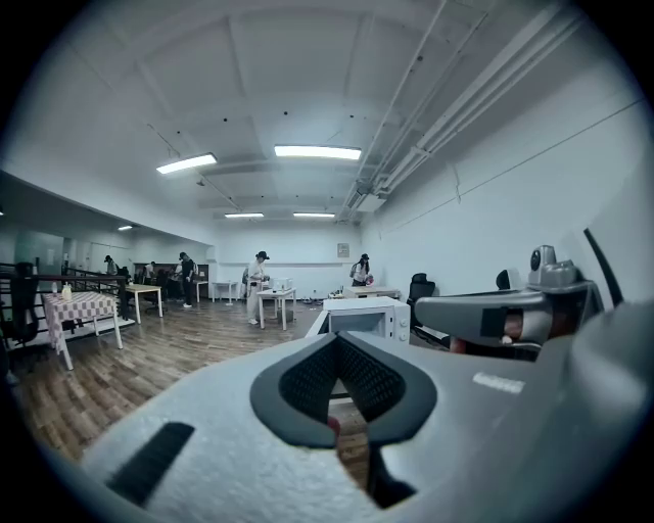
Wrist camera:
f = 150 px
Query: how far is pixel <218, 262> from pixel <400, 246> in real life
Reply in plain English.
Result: Measured point to point, pixel <400, 246> and pixel <218, 262> are 20.1 ft apart.
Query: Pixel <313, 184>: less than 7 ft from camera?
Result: No
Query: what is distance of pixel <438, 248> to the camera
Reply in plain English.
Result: From where the picture was taken, pixel <438, 248> is about 7.0 ft away.
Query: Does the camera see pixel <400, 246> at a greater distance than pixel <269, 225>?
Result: No
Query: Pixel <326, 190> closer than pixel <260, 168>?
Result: No
